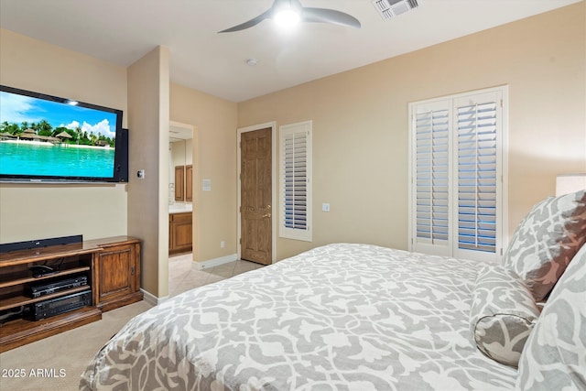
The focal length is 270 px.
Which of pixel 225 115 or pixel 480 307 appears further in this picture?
pixel 225 115

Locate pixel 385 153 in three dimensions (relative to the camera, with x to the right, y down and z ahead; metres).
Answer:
(1.13, -0.51, 3.22)

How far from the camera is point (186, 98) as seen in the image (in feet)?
13.5

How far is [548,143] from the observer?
2340 mm

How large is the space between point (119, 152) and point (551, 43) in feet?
14.9

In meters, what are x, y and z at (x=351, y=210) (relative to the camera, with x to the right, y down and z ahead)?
(0.77, 0.19, 3.52)

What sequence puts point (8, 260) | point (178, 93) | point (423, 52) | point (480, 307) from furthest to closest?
point (178, 93) > point (423, 52) > point (8, 260) > point (480, 307)

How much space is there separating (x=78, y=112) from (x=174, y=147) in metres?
3.75

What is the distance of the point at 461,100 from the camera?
108 inches

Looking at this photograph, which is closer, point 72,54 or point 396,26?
point 396,26

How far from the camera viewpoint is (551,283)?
1.12m

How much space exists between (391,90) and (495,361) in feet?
9.83

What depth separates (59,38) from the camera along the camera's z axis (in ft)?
9.05

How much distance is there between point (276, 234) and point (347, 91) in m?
2.38

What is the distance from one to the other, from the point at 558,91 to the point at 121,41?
4.23 meters

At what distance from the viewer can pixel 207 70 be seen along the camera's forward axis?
3.53 m

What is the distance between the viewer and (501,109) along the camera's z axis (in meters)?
2.54

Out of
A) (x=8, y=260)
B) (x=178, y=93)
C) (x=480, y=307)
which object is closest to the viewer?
(x=480, y=307)

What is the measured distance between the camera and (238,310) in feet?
3.77

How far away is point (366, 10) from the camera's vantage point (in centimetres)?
235

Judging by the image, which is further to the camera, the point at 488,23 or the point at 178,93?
the point at 178,93

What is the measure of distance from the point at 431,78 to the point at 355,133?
101 cm

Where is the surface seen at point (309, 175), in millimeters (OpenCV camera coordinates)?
(237, -297, 3918)
